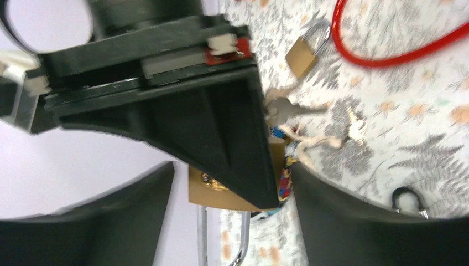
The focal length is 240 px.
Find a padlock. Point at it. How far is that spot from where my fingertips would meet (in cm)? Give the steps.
Where the fingertips would meet: at (232, 165), depth ≈ 14.9 cm
Padlock: at (302, 55), depth ≈ 42.6 cm
Forward = object depth − fingertip depth = 42.6 − 14.9 = 27.7 cm
Right of the fingertips ≈ 12.2 cm
Down from the fingertips ≈ -16.3 cm
Distance = √(forward² + right² + down²) = √(27.7² + 12.2² + (-16.3)²) = 34.4 cm
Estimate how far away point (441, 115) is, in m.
0.262
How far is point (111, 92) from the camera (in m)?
0.104
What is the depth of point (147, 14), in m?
0.100
